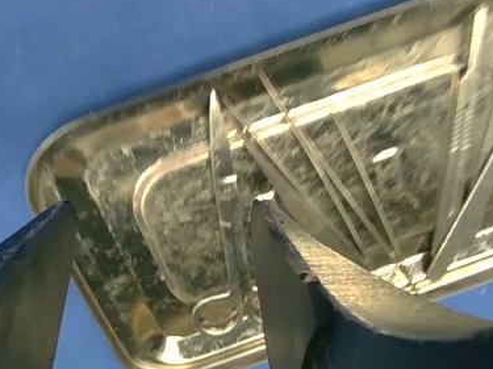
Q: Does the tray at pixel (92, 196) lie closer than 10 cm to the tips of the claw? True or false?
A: true
